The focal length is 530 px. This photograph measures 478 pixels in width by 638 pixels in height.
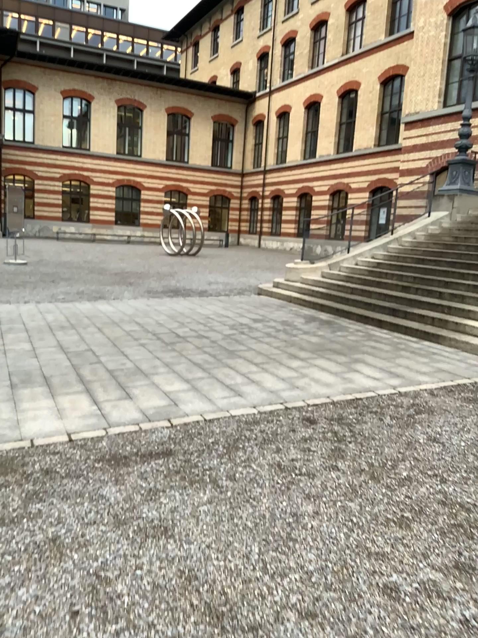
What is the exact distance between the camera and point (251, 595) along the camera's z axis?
2.16 m

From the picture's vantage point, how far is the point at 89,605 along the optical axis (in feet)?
6.78

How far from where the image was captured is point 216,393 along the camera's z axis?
4.66m

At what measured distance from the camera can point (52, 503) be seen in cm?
284

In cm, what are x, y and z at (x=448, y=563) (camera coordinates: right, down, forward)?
(95, 114, 242)

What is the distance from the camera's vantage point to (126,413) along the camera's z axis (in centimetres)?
413

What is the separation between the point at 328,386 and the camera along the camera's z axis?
16.3ft

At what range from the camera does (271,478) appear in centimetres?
319

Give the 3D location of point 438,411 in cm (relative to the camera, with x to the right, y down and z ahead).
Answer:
(166, 82, 443)

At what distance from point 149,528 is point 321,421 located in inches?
75.2

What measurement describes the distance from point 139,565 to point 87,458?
121 centimetres

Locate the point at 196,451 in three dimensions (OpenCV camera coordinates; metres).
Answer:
(-0.28, 0.93, 3.56)

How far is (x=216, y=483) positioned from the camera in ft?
10.2

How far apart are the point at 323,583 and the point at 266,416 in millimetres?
2022

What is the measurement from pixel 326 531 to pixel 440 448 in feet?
4.63

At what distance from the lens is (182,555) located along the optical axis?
7.90 ft
